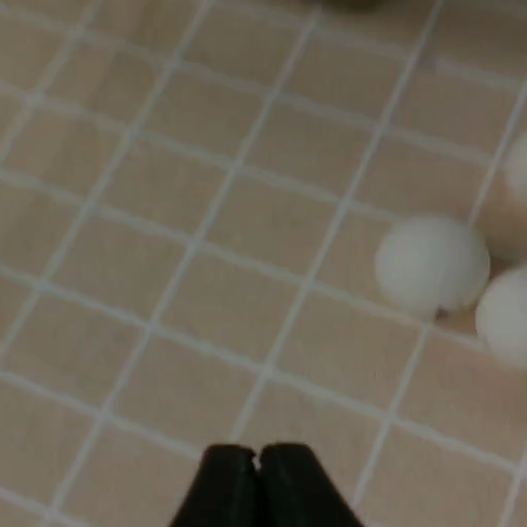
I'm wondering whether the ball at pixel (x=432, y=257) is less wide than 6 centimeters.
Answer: Yes
